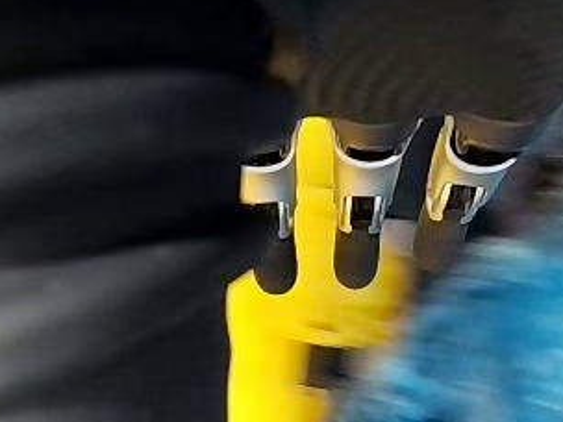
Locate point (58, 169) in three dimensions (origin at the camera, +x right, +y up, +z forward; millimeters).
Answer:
(-17, 3, 46)

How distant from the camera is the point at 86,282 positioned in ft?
0.162

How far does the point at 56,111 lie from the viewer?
4.5 cm

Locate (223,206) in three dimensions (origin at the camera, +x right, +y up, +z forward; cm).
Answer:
(-0.6, 0.0, 5.8)

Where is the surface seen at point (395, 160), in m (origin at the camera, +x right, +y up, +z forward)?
(0.029, 0.013, 0.147)

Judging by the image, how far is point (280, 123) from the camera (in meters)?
0.063

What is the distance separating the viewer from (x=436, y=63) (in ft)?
0.257

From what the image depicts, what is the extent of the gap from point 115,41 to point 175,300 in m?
0.023

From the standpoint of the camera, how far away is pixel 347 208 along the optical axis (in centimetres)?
16.1

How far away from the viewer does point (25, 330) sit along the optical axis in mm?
48

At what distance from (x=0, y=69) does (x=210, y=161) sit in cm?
1.8

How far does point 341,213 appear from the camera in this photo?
0.164m

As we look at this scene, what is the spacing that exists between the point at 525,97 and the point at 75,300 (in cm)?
6.9

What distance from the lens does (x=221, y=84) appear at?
0.053m

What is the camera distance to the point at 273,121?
6.1cm
